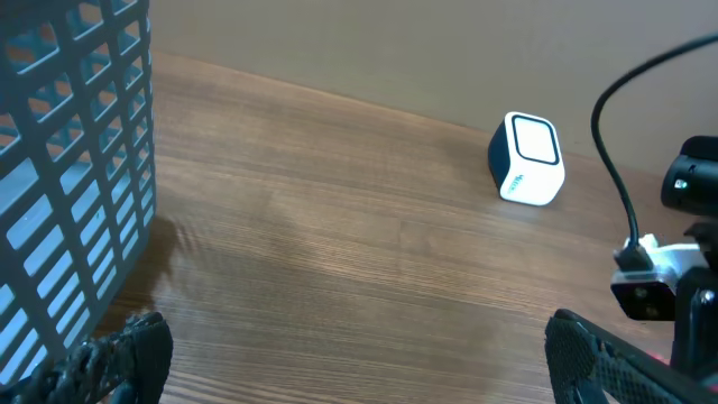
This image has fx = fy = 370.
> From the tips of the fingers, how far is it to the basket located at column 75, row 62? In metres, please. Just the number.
0.182
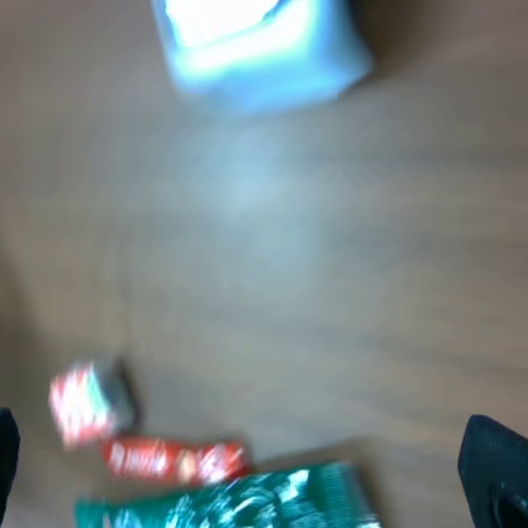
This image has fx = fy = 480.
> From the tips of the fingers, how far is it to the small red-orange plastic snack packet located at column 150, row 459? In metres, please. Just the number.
0.338
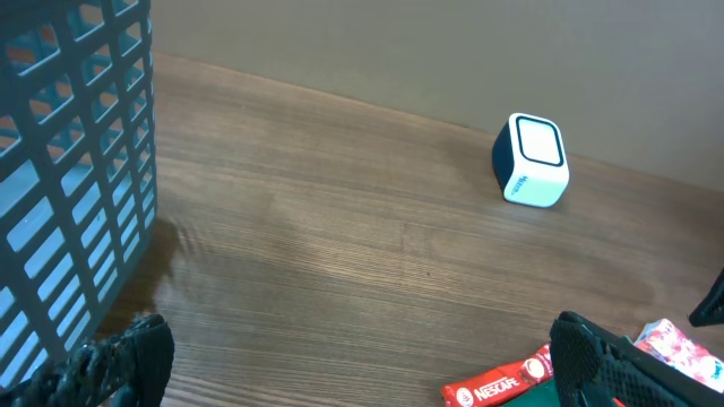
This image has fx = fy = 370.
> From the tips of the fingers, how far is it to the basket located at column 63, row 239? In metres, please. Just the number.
0.193
